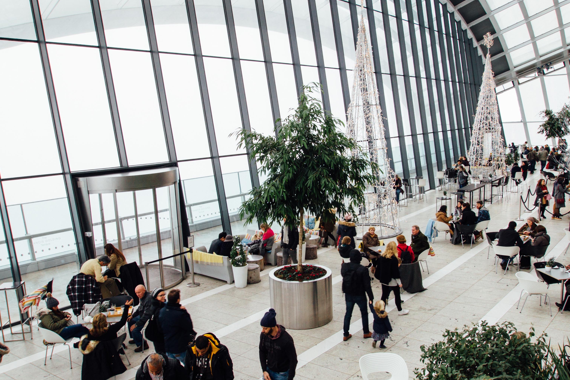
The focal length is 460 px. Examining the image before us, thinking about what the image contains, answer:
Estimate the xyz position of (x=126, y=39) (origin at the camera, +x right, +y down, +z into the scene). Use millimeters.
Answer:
(-3838, -3654, 11292)

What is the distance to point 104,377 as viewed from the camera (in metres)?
6.60

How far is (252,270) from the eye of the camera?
35.4ft

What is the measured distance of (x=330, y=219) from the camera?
7.92m

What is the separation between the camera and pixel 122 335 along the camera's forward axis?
23.4 ft

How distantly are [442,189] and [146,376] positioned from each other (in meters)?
19.3

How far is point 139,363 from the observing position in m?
7.19

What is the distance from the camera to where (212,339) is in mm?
5048

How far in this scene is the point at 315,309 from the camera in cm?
789

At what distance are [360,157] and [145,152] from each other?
5.32 m

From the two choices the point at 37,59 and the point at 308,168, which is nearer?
the point at 308,168

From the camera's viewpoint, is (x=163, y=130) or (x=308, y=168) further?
(x=163, y=130)

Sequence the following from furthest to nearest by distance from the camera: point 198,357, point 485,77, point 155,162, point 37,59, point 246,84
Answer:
1. point 485,77
2. point 246,84
3. point 155,162
4. point 37,59
5. point 198,357

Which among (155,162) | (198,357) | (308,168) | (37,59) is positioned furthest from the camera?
(155,162)

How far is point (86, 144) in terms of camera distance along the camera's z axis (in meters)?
10.5

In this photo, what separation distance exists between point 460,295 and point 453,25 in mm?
26169

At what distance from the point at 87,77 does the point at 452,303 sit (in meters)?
9.22

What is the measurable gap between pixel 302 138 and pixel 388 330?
3.24 m

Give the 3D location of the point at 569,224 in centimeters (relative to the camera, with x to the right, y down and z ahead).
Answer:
(792, 97, 1279)

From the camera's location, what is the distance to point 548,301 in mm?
8468

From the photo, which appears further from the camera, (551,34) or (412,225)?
(551,34)

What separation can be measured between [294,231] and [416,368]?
5.01m

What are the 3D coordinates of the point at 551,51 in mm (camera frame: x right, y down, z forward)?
(19411, -10066, 33558)
